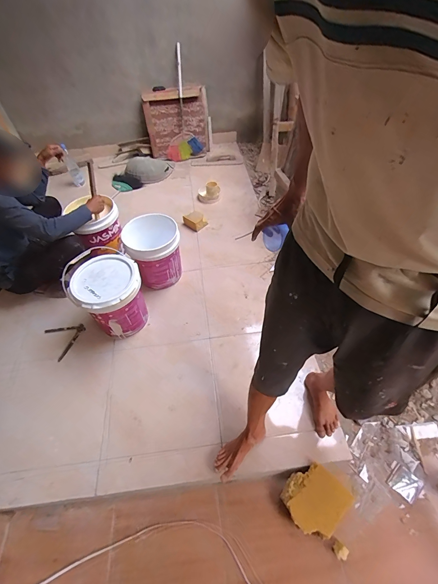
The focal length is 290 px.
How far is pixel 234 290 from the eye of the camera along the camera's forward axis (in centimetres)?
169.1

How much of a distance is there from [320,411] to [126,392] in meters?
0.872

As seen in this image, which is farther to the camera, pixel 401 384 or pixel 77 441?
pixel 77 441

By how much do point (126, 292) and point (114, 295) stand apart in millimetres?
54

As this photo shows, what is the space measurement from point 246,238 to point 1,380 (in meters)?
1.609

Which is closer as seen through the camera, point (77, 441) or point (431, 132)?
point (431, 132)

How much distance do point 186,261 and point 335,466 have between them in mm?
1316

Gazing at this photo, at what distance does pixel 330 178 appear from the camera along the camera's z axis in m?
0.327

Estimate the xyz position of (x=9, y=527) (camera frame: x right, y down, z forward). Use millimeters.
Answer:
(-768, 863, 1017)

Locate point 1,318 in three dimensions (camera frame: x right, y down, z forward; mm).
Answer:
(-1266, 154, 1639)

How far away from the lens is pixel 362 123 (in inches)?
10.40

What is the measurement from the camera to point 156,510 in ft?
3.416

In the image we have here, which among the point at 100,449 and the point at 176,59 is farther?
the point at 176,59

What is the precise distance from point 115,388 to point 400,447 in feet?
4.141

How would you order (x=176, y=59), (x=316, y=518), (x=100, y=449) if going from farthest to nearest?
(x=176, y=59)
(x=100, y=449)
(x=316, y=518)

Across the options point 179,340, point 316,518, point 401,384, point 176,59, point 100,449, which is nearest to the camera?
point 401,384

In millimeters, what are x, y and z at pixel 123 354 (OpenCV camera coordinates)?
(-488, 322, 1449)

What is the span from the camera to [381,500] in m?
1.066

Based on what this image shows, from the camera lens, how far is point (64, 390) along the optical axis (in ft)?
4.385

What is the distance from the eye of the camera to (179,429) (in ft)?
3.977

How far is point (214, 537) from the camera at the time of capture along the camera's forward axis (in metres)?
1.008

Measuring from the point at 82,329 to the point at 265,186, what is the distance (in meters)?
1.764

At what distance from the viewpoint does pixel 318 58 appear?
25.3 centimetres
